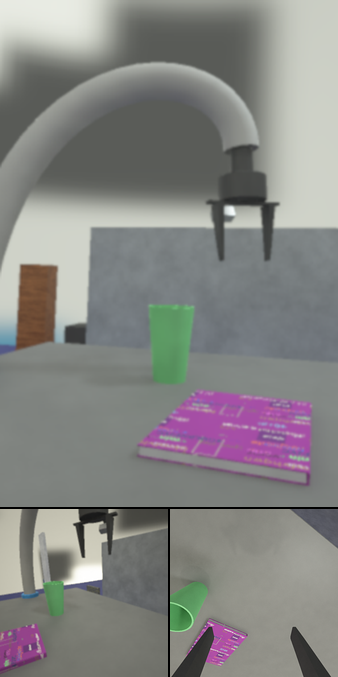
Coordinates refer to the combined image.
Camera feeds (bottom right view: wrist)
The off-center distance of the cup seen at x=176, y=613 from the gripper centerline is 17.0 centimetres left.
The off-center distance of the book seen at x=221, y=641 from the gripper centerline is 11.7 centimetres left.
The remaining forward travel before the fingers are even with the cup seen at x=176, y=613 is 11.1 centimetres.
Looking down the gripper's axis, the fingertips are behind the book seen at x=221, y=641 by 18.4 centimetres.
